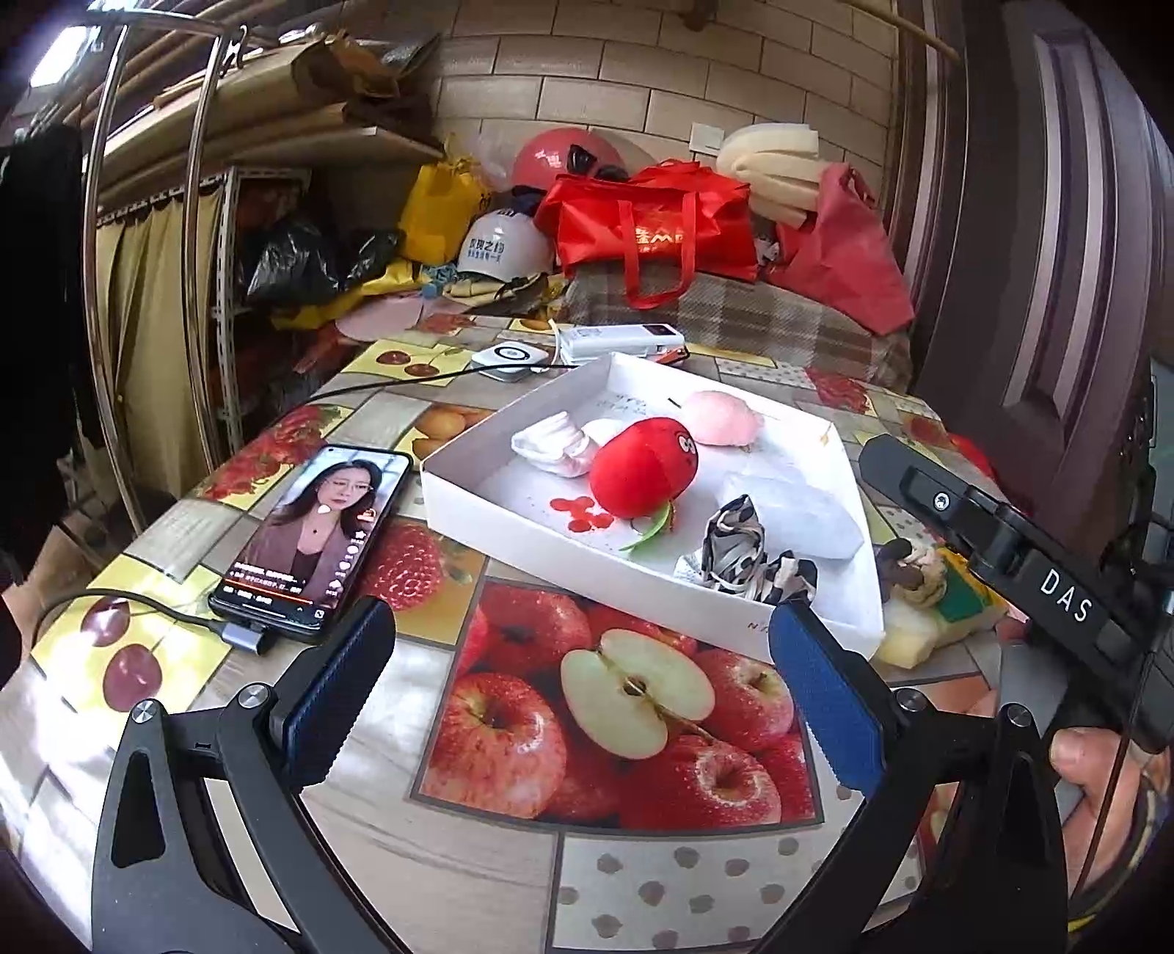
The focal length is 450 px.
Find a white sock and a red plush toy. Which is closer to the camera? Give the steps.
White sock: at (550, 444), depth ≈ 30.2 cm
Red plush toy: at (641, 467), depth ≈ 24.0 cm
Compare the depths: 24.0 < 30.2
Closer to the camera: red plush toy
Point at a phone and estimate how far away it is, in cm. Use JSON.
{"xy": [315, 531], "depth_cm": 21.6}
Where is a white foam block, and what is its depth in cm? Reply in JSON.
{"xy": [795, 514], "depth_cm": 24.2}
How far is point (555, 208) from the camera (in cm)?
73.3
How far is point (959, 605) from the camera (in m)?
0.20
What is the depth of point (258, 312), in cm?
79.9
